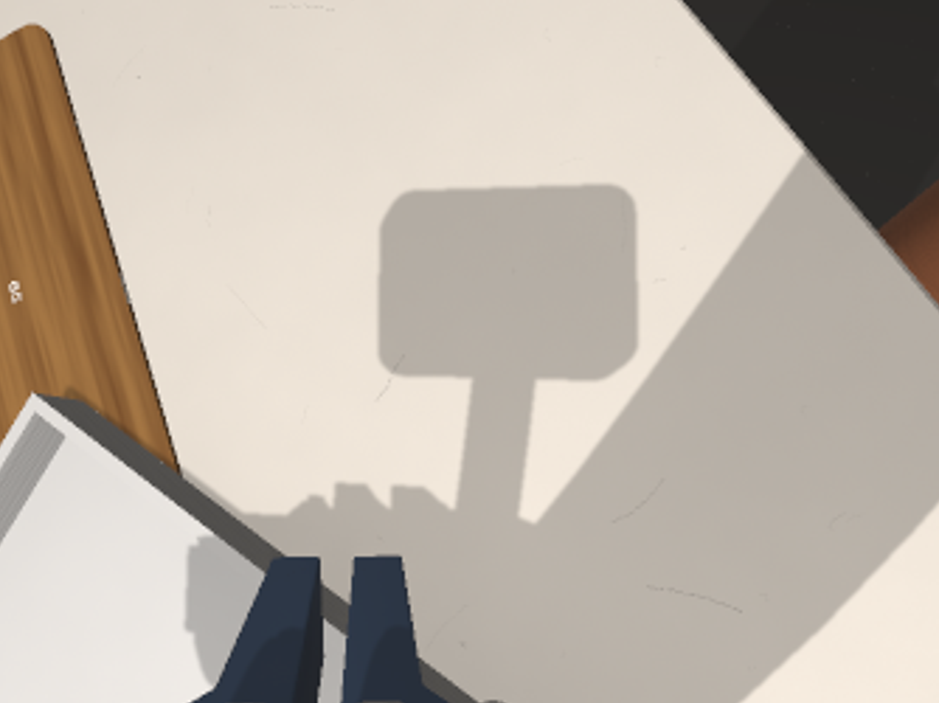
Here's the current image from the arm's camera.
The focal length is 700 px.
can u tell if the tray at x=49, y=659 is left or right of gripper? left
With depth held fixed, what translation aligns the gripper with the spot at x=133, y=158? left by 7.5 centimeters, up by 9.7 centimeters
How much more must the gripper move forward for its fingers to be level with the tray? 6.6 centimeters
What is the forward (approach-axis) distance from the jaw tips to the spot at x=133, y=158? 12.4 centimeters
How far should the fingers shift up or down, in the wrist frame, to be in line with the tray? down by 5.6 centimeters
